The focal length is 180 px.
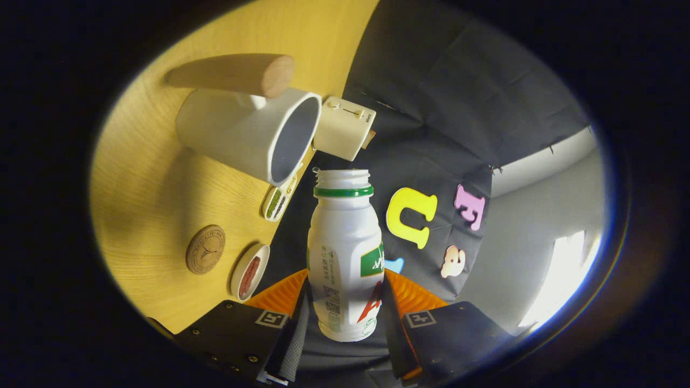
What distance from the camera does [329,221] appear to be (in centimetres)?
9.8

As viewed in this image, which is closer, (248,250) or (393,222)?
(248,250)

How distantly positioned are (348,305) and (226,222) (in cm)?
25.8

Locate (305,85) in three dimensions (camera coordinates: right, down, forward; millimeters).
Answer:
(-91, -276, 286)

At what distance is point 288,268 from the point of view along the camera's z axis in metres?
0.720

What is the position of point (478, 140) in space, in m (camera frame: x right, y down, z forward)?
(0.831, -0.440, 0.837)

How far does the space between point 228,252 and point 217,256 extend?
0.165 ft

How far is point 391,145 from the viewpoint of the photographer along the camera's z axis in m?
0.921

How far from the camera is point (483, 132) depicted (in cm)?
75.7

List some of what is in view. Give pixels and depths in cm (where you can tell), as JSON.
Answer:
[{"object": "cup", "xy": [250, 134]}, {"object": "round brown coaster", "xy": [205, 249], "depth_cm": 18.9}, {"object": "bottle", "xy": [345, 253], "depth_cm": 9.4}, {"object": "wooden handle", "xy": [232, 73]}, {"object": "small cream toaster", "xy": [343, 128], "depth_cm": 48.4}, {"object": "table", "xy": [145, 178]}]

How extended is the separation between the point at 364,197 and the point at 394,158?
898mm

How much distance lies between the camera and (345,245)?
9.4cm

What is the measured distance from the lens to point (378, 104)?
0.890 metres

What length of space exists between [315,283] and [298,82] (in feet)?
1.176

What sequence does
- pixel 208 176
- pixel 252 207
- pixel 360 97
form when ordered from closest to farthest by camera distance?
pixel 208 176 < pixel 252 207 < pixel 360 97

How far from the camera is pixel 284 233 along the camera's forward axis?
74.0 cm

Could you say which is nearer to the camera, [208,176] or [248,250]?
[208,176]

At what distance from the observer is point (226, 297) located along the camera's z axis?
0.961 feet
